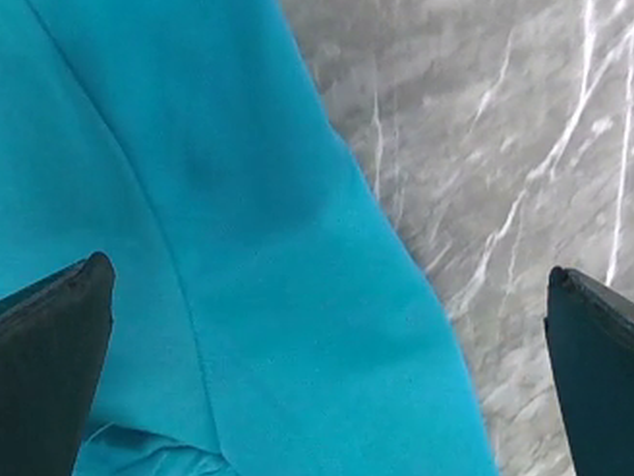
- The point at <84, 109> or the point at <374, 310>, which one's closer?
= point at <84, 109>
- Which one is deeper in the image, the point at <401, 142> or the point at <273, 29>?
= point at <401, 142>
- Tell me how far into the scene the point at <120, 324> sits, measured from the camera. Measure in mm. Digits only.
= 196
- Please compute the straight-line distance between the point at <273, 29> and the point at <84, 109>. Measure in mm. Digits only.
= 49
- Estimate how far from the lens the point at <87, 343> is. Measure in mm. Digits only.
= 141
